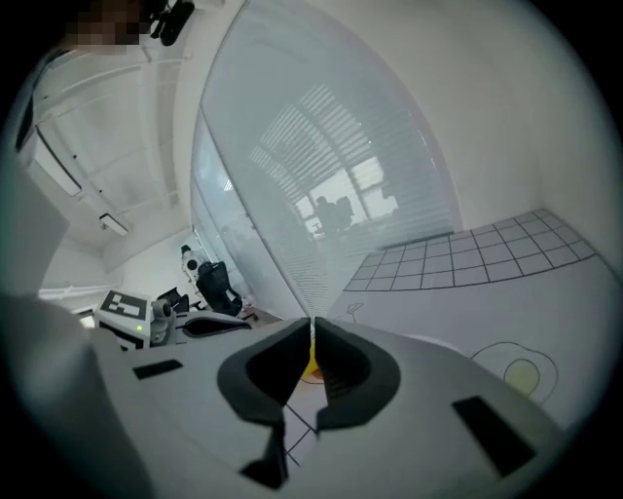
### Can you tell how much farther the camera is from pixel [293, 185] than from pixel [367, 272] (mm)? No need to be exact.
234

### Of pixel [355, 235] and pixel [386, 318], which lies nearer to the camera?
pixel [386, 318]

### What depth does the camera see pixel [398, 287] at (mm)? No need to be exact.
299

